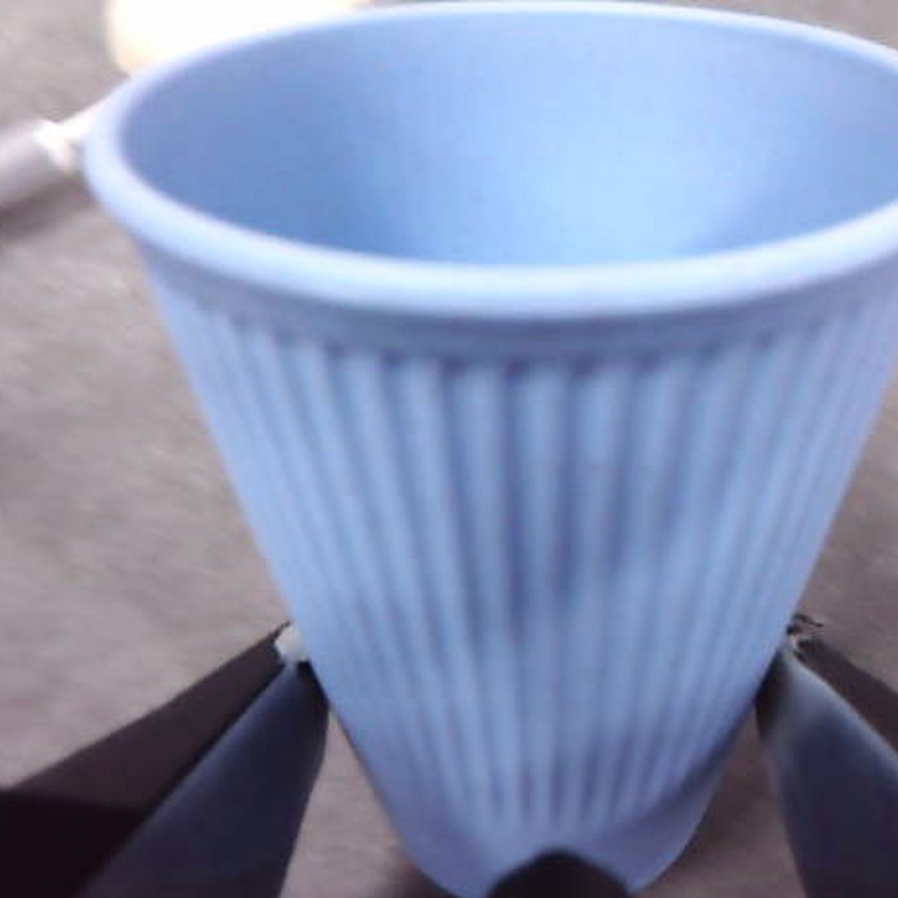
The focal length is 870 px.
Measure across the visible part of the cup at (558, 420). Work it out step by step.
Actual size ≈ 6.2 cm
Opposite edges: (128, 231), (823, 537)
Size in the image = √((823 - 128)² + (537 - 231)²) = 759 px
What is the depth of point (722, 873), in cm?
14.9
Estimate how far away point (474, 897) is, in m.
0.12
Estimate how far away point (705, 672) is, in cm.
8.3
